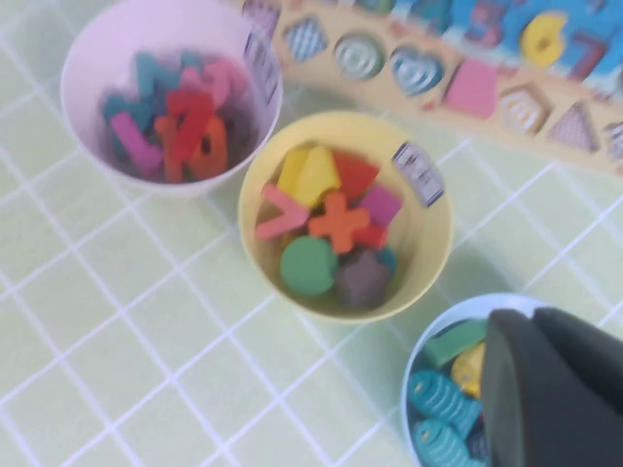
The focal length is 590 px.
Could you tell me the width of the yellow bowl at 421,231? Answer: 10.7 centimeters
How far from the camera would you say the yellow bowl at 421,231 is? Answer: 35.5 centimeters
